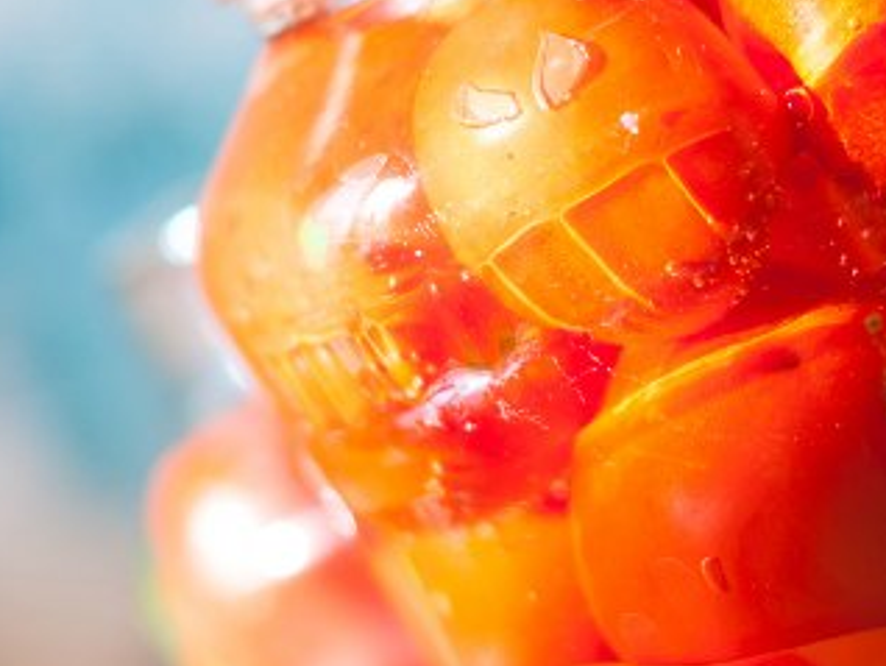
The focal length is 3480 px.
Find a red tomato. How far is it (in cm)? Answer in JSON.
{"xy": [374, 288], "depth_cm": 38.7}
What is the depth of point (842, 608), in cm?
36.1
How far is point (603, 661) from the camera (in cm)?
38.3
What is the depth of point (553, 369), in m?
0.376
